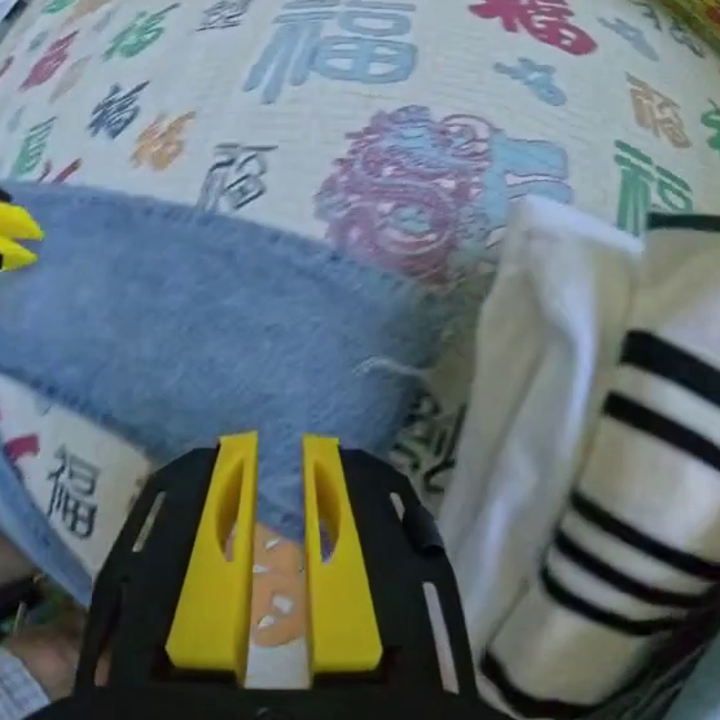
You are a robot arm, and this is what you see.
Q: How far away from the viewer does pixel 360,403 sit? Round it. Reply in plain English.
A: The depth at pixel 360,403 is 9 inches.
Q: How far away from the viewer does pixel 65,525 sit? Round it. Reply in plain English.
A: The depth at pixel 65,525 is 10 inches.
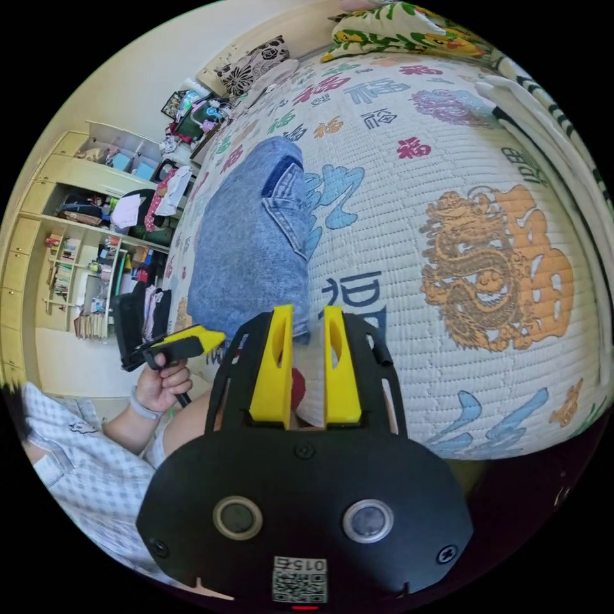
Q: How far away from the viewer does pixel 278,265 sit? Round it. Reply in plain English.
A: The depth at pixel 278,265 is 6 inches.
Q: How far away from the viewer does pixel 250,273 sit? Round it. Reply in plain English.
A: The depth at pixel 250,273 is 7 inches.
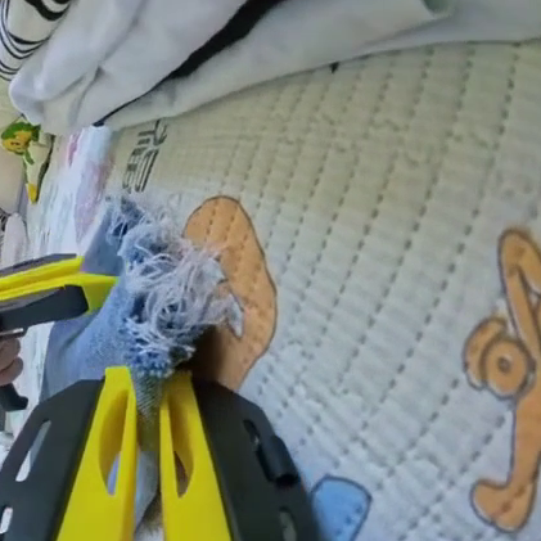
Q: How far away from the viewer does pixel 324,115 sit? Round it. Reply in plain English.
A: The depth at pixel 324,115 is 5 inches.
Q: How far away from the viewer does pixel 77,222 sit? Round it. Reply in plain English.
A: The depth at pixel 77,222 is 15 inches.
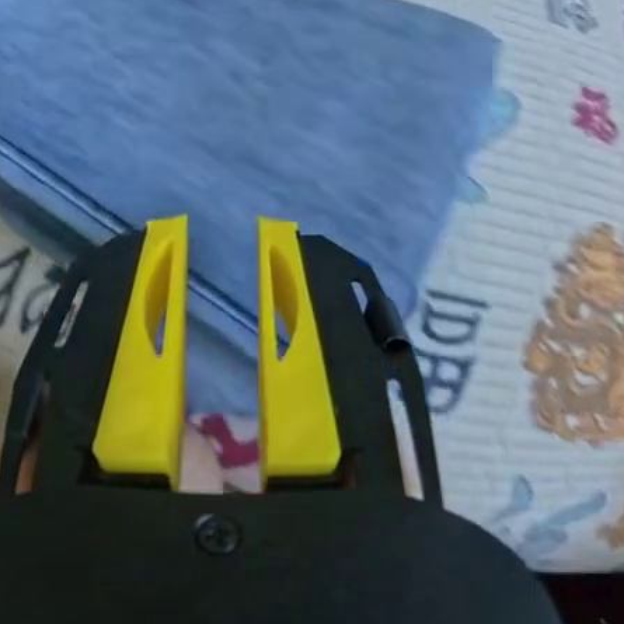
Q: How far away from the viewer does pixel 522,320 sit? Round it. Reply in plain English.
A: The depth at pixel 522,320 is 9 inches.
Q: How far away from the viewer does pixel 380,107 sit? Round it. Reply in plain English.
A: The depth at pixel 380,107 is 9 inches.
